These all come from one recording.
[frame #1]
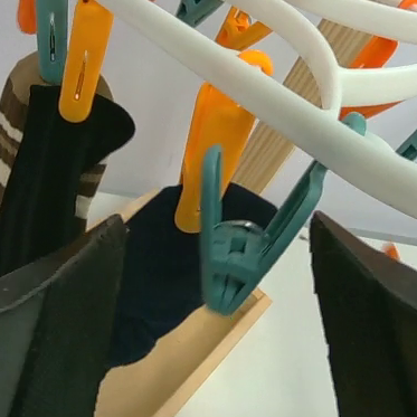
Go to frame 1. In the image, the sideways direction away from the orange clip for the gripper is right.
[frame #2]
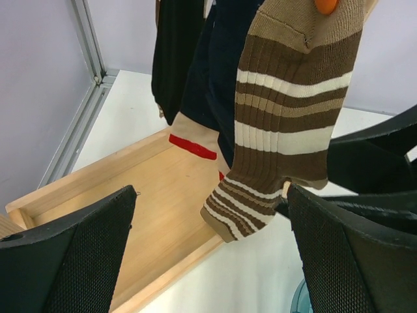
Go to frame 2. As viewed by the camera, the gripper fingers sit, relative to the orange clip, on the left.
